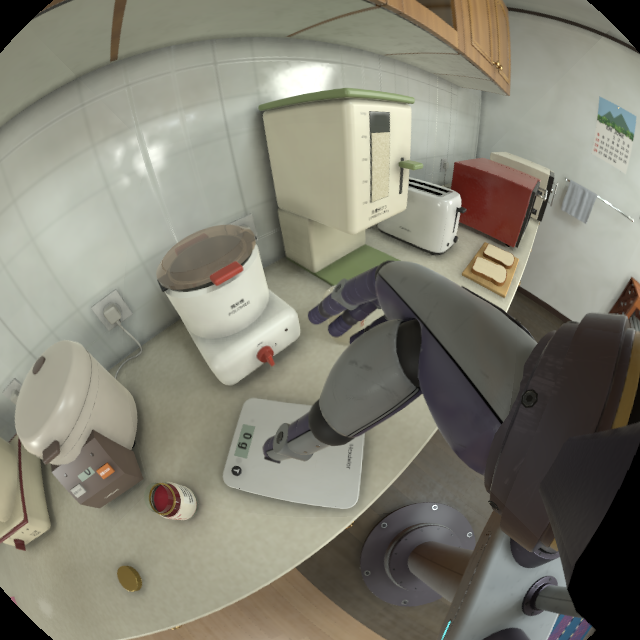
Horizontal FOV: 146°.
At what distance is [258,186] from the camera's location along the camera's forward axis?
0.587m

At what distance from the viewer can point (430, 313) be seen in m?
0.076

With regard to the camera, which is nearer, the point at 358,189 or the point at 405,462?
the point at 405,462

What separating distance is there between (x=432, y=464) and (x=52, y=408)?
54.57 inches

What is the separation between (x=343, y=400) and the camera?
3.52 inches

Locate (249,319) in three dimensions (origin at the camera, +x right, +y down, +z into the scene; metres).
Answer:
(-0.129, -0.001, 0.448)

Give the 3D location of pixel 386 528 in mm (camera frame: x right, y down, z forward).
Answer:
(290, 909, 802)

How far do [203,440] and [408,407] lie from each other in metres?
0.382

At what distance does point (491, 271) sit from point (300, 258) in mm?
575

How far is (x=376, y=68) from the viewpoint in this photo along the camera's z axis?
1.784 feet

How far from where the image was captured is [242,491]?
13.04 inches

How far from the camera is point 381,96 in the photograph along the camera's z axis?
0.318 metres

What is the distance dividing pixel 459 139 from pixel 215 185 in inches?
61.10

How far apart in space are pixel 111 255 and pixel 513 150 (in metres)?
2.327

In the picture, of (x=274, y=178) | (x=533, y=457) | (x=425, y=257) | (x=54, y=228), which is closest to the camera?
(x=533, y=457)

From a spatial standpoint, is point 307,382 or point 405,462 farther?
point 307,382

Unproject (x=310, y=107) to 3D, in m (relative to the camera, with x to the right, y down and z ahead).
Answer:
(-0.018, -0.394, 0.348)

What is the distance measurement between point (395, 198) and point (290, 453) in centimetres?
56.3

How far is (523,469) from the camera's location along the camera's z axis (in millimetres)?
30

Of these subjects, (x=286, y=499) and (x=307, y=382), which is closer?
(x=286, y=499)

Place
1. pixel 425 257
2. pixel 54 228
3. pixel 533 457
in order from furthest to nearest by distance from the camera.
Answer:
pixel 425 257 → pixel 54 228 → pixel 533 457

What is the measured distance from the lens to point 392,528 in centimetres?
79.8

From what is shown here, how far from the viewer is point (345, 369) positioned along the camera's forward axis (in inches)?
3.52
